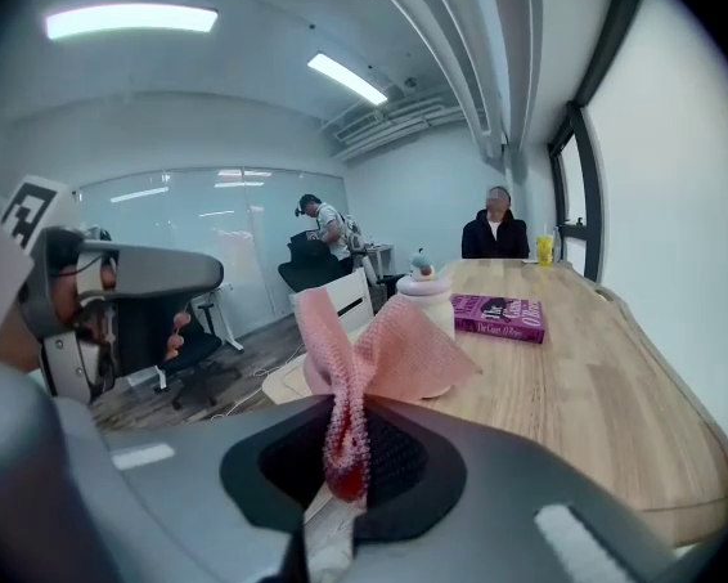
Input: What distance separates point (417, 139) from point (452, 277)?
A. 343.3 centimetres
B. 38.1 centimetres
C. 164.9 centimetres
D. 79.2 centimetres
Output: A
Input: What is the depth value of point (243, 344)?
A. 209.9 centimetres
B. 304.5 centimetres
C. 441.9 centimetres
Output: A
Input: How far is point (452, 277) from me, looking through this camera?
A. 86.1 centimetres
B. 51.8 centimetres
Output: A
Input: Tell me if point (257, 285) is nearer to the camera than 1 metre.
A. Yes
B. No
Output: B
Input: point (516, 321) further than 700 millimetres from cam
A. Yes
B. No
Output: B
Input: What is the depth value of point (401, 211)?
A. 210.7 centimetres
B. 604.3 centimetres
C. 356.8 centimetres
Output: C
